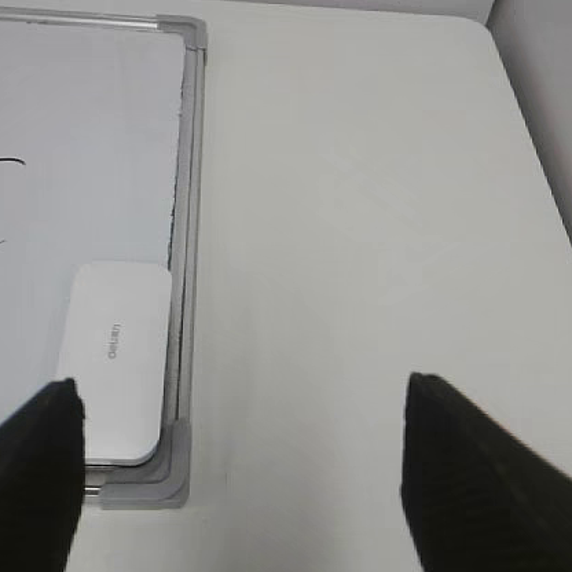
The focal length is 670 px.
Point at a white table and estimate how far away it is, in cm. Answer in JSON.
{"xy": [356, 253], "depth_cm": 49.6}
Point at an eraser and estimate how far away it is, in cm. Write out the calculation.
Pixel: (120, 362)
Opposite edges: (58, 360), (164, 367)
Apparent size = √((164 - 58)² + (367 - 360)²) = 106 px
Real size ≈ 6.0 cm
Distance from the camera = focal length · real size / apparent size = 670 · 6.0 / 106 = 37.9 cm
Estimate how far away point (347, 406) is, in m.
0.425
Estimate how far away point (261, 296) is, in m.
0.468
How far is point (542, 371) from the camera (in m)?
0.452
